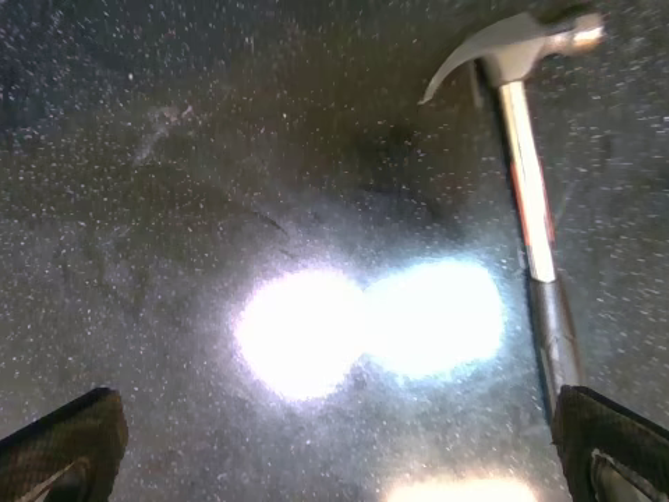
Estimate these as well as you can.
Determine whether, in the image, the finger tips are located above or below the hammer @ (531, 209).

below

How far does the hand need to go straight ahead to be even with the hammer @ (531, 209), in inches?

4.1 in

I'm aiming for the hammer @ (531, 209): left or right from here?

right

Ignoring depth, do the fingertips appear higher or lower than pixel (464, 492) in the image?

higher

